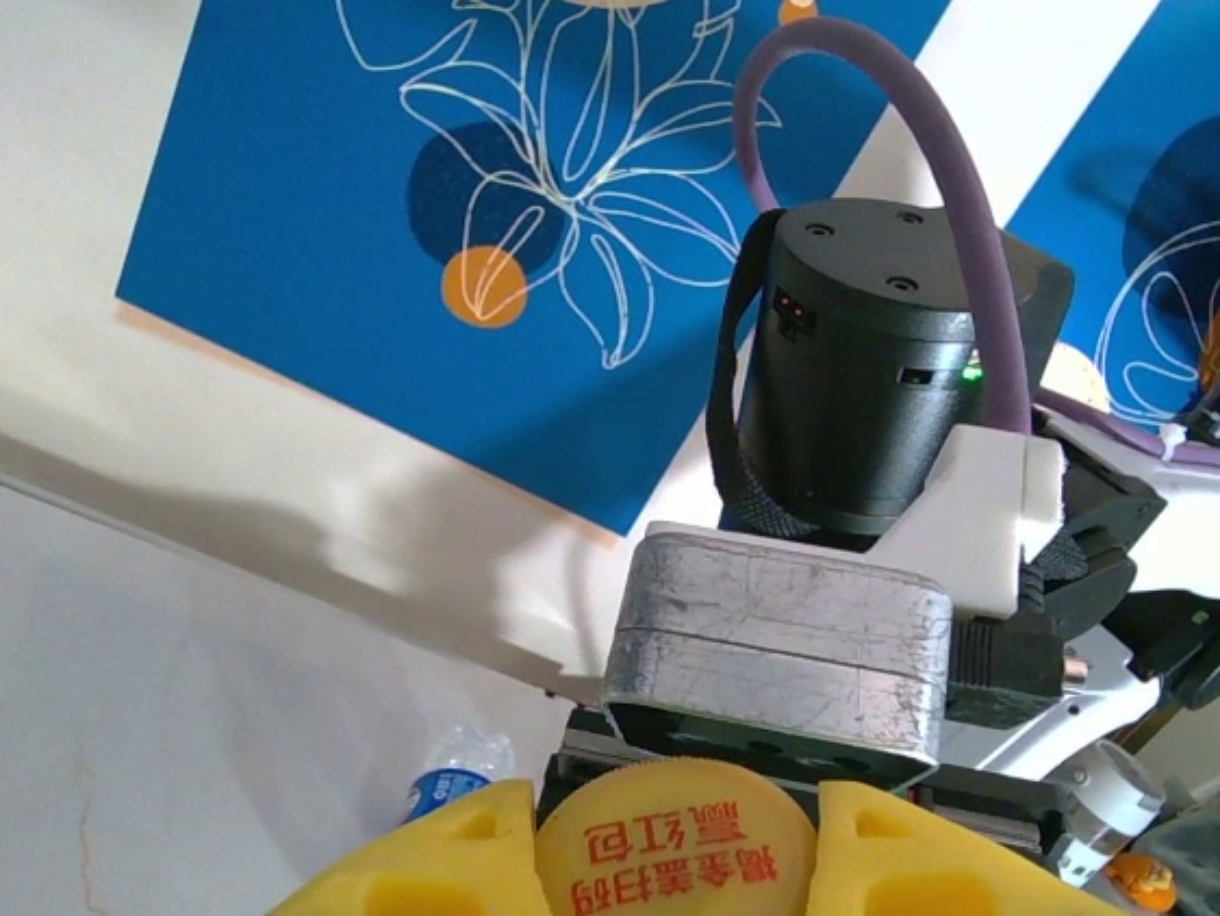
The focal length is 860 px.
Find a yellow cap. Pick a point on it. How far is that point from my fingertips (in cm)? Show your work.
Where the fingertips would meet: pixel (686, 837), depth: about 9.4 cm
Yellow cap: pixel (676, 880), depth: about 7.3 cm
Forward = object depth - fingertip depth = 7.3 - 9.4 = -2.1 cm
Right of the fingertips: about -0.1 cm
Down from the fingertips: about -0.4 cm
Distance = sqrt(forward^2 + right^2 + down^2) = sqrt((-2.1)^2 + (-0.1)^2 + (-0.4)^2) = 2.1 cm
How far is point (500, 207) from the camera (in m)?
0.60
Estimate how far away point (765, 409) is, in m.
0.19
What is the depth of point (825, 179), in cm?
60.2
